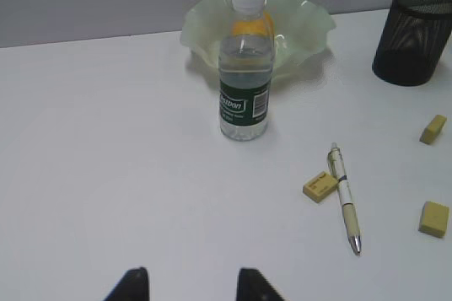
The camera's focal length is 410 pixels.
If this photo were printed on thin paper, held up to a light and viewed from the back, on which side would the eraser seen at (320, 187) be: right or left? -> left
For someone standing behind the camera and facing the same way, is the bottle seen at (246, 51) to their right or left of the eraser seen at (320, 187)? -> left
